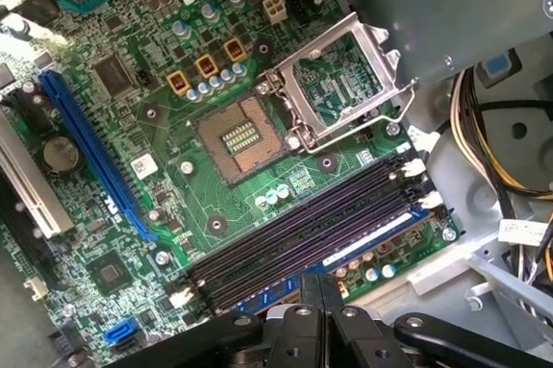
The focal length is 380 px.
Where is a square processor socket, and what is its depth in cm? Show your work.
Pixel: (238, 134)
Edges: (223, 109), (258, 169)
Span in pixels = √((258 - 223)² + (169 - 109)²) = 69 px
Real span ≈ 4.0 cm
Depth = focal length · real span / span in pixels = 380 · 4.0 / 69 = 22.0 cm
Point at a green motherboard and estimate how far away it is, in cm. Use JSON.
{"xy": [159, 65], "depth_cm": 21.6}
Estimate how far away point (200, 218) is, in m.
0.225
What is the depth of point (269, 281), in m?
0.224
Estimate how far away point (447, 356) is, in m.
0.098
